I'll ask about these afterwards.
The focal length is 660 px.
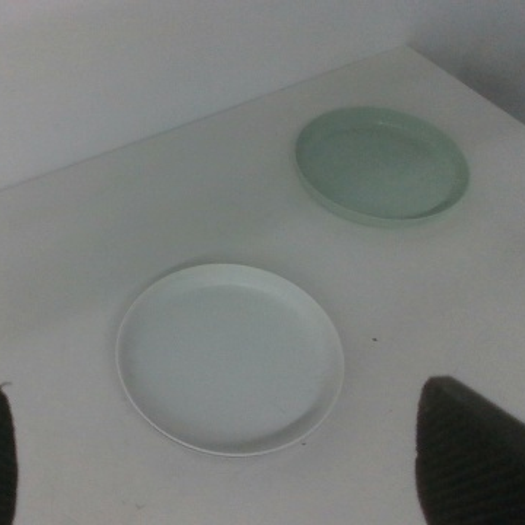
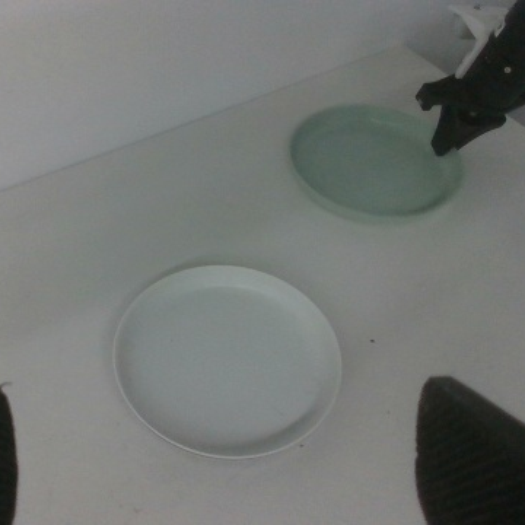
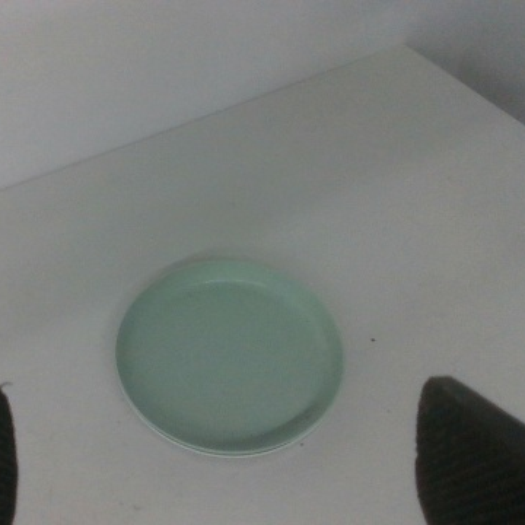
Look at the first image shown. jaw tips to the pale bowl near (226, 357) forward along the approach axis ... 39.0 cm.
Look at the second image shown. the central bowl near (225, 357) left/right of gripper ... Right.
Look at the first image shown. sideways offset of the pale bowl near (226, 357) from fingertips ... 2.4 cm to the right.
